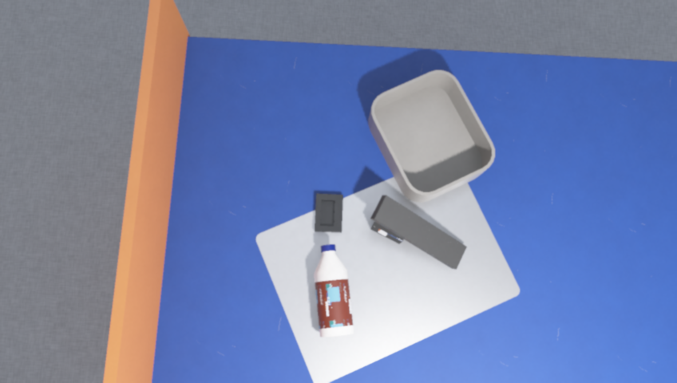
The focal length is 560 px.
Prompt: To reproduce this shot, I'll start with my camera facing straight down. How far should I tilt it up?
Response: 12 deg

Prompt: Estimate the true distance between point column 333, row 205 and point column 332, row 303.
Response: 21.1 cm

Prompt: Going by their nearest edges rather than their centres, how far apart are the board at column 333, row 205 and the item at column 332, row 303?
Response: 3.1 cm

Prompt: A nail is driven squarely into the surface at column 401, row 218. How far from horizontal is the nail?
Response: 67 deg

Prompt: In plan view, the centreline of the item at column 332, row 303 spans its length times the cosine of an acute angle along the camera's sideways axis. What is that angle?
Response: 84 deg

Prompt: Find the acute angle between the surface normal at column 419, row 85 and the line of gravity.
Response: 89 deg

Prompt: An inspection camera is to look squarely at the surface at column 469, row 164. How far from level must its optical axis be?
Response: 90 deg

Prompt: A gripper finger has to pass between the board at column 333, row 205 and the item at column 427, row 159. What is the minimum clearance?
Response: 11.5 cm

